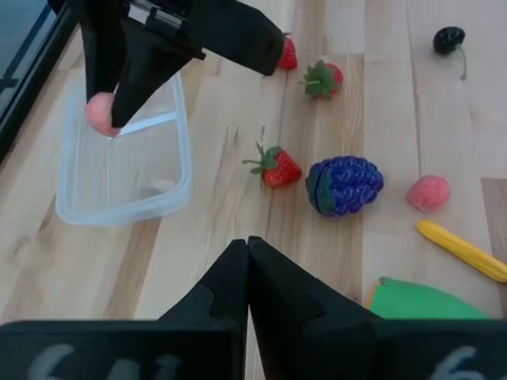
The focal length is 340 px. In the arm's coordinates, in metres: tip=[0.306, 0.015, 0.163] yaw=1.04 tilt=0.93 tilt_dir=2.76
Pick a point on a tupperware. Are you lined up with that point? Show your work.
Tupperware: at (128, 168)
Spot straight below the gripper: (272, 340)
Offset right in the picture ≈ -0.134 m
Offset up in the picture ≈ 0.171 m
Picture right, in the arm's axes = (cos(yaw), sin(yaw)) = (cos(1.04), sin(1.04)) = (0.506, 0.862)
Picture up, in the arm's axes = (-sin(yaw), cos(yaw)) = (-0.862, 0.506)
Move = offset right × picture right + offset up × picture up = -0.134 × (0.506, 0.862) + 0.171 × (-0.862, 0.506) = (-0.215, -0.029) m
New position = tip + move = (0.306, 0.015) + (-0.215, -0.029) = (0.091, -0.014) m
Length of the move = √((-0.215)² + (-0.029)²) = 0.217 m
Lined up (within 0.02 m)? 0.217 ≥ 0.02, so no
